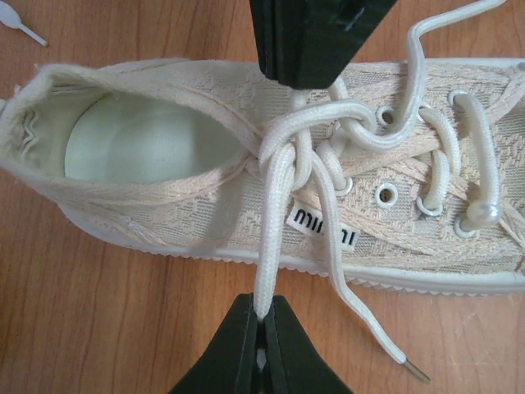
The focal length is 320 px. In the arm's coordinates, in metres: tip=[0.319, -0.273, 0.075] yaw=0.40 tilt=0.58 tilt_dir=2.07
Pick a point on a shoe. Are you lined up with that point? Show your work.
Shoe: at (168, 156)
Where the gripper would land: (261, 314)
Error right in the image: about -0.034 m
Error up in the image: about 0.052 m
Image right, in the arm's axes = (cos(yaw), sin(yaw)) = (cos(0.40), sin(0.40)) = (0.921, 0.389)
Image up, in the arm's axes = (-sin(yaw), cos(yaw)) = (-0.389, 0.921)
Move = error right * image right + error up * image up = -0.034 * (0.921, 0.389) + 0.052 * (-0.389, 0.921) = (-0.052, 0.035) m
New position = tip + move = (0.319, -0.273) + (-0.052, 0.035) = (0.267, -0.238) m
Distance to move = sqrt((-0.052)^2 + 0.035^2) = 0.063 m
Lined up (within 0.02 m)? 0.063 >= 0.02, so no
